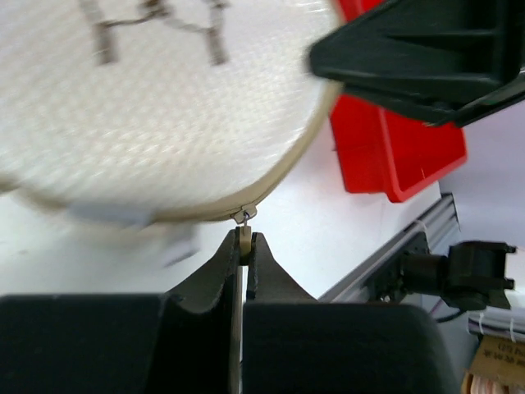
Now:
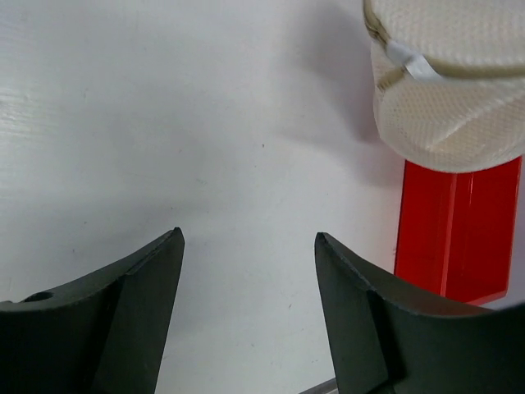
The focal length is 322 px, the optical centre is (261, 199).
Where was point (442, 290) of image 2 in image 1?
[392, 171]
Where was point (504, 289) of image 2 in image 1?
[464, 154]
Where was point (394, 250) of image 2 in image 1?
[334, 151]
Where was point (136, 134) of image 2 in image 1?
out of view
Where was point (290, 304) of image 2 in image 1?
hidden
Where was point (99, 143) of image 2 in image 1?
out of view
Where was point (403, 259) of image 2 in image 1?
[346, 157]
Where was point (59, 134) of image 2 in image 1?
out of view
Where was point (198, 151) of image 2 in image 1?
out of view
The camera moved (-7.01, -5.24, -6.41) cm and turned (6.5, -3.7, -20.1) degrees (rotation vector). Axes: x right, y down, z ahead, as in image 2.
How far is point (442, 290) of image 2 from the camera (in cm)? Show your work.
Match in image 1: (392, 171)
Lens distortion: small
Corrected for the turn = (392, 171) rotated by (-6.5, 3.7, 20.1) degrees = (413, 259)
Shift in y = 259 - 290 = -31 px
Pixels from centre = 259 - 199 = 60 px
Depth = (focal length × move down - pixels from centre × move ahead) / shift = (322 × (-5.24) - 60 × (-6.41)) / (-31) = (-1687.28 - (-384.6)) / (-31) = -1302.68 / (-31) = 42.0 cm
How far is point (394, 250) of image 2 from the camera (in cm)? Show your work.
Match in image 1: (334, 151)
Lens distortion: small
Corrected for the turn = (334, 151) rotated by (-6.5, 3.7, 20.1) degrees = (361, 219)
Shift in x = 361 - 394 = -33 px
Pixels from centre = 361 - 261 = 100 px
Depth = (focal length × move right - pixels from centre × move ahead) / shift = (322 × (-7.01) - 100 × (-6.41)) / (-33) = (-2257.22 - (-641)) / (-33) = -1616.22 / (-33) = 49.0 cm
